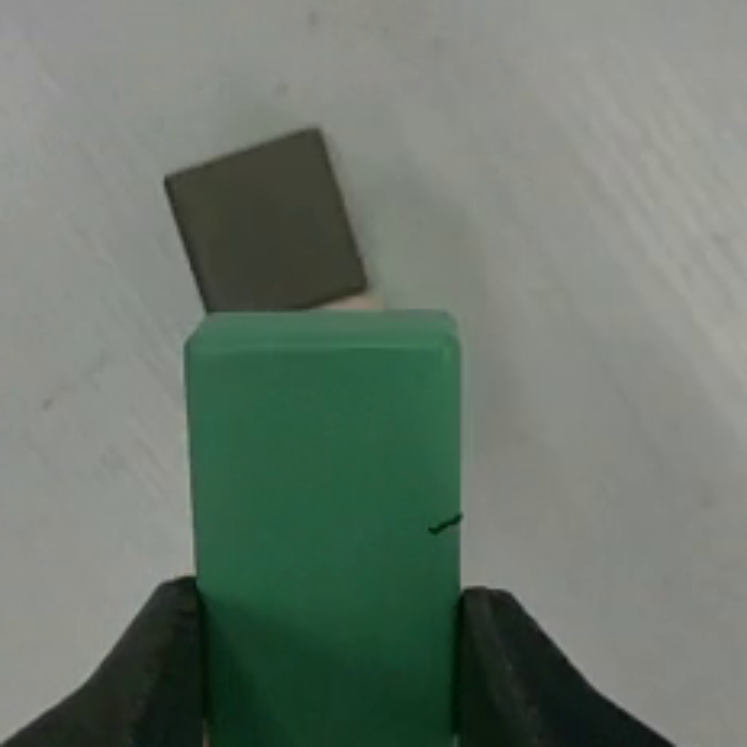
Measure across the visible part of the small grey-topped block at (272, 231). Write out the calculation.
Real span ≈ 2.8 cm
Opposite edges: (191, 259), (347, 207)
Span in the image = √((347 − 191)² + (259 − 207)²) = 164 px
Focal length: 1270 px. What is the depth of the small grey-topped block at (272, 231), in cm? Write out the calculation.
Depth = focal length × real span / span in the image = 1270 × 2.8 / 164 = 21.7 cm
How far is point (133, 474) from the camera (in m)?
0.28
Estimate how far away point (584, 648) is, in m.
0.28
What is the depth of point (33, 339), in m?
0.28
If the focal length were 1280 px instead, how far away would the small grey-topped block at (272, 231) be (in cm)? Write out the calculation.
Depth = focal length × real span / span in the image = 1280 × 2.8 / 164 = 21.9 cm
